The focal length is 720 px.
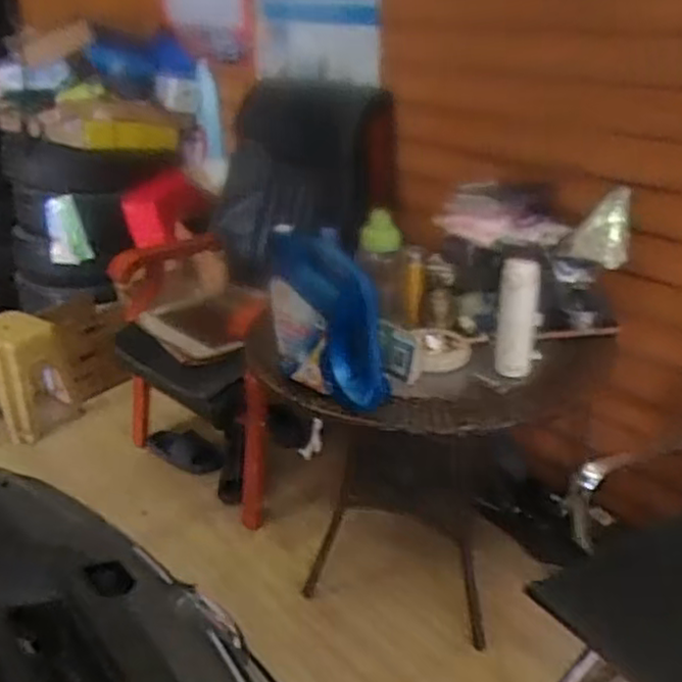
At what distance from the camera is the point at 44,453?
92.31 inches

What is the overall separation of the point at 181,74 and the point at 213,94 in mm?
371

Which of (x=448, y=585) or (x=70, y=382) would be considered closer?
(x=448, y=585)

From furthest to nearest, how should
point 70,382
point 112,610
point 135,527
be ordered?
point 70,382
point 135,527
point 112,610

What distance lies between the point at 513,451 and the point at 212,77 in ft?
5.191

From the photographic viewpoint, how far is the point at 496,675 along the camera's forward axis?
164.6 centimetres

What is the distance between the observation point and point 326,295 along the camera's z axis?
1.289 m

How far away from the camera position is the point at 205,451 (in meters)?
2.450

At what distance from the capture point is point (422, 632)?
1760 millimetres

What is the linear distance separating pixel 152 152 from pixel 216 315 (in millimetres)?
791

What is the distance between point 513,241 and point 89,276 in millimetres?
1740

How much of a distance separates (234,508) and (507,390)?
3.553 feet

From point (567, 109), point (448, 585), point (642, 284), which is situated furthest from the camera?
point (448, 585)

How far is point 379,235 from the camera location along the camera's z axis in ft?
4.771

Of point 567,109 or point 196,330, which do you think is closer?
point 567,109

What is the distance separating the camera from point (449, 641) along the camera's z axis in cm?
173.1

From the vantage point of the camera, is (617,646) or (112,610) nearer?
(112,610)

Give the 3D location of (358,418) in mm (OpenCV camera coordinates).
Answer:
(32, 140, 1311)

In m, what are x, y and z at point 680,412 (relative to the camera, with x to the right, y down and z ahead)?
(0.817, 0.173, 1.742)

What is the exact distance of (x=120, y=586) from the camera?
0.886 meters

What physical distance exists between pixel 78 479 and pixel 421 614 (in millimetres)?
1178

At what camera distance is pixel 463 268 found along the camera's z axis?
1785mm

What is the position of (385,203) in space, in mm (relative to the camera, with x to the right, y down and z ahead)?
(176, -545, 2872)
